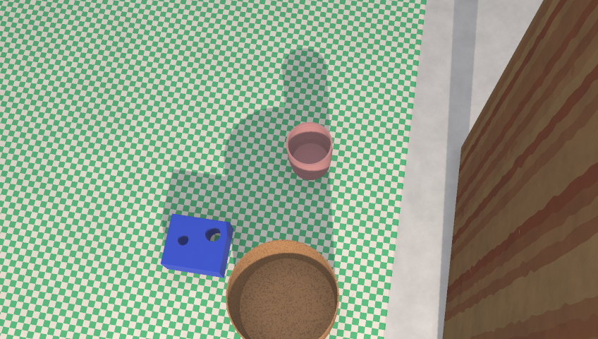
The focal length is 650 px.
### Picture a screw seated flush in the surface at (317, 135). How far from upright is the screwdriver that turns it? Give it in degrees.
approximately 88 degrees

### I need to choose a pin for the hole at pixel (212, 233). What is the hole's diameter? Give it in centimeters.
approximately 2.2 cm

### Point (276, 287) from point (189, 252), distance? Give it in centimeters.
approximately 13.5 cm

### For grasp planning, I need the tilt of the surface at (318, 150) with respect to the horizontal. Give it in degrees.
approximately 1 degree

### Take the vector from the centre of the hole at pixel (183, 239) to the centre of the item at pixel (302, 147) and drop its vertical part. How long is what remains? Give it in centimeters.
approximately 22.5 cm

